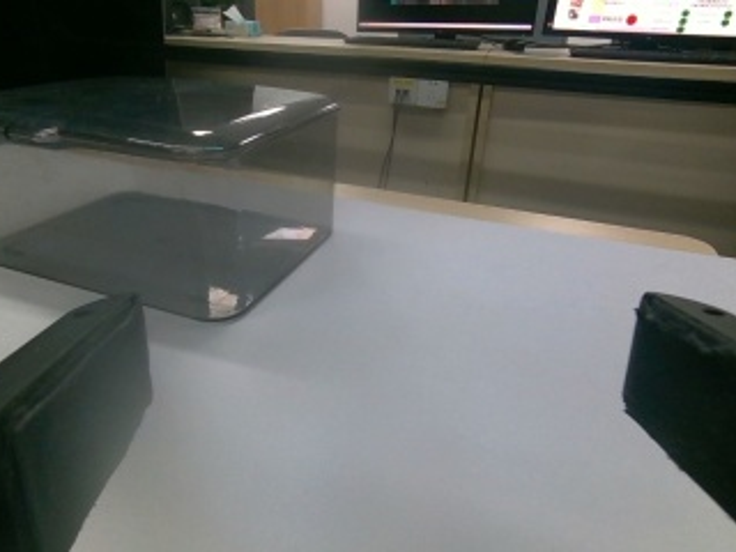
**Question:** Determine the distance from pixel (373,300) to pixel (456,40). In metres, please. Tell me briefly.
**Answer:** Around 1.613 metres, point to point.

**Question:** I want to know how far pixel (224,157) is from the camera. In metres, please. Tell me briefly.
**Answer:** It's 0.238 metres away.

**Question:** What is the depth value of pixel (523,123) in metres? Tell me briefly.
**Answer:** It's 1.449 metres away.

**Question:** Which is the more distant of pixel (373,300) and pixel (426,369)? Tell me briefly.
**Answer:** That's pixel (373,300).

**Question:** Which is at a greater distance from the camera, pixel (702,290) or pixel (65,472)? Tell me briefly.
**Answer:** That would be pixel (702,290).

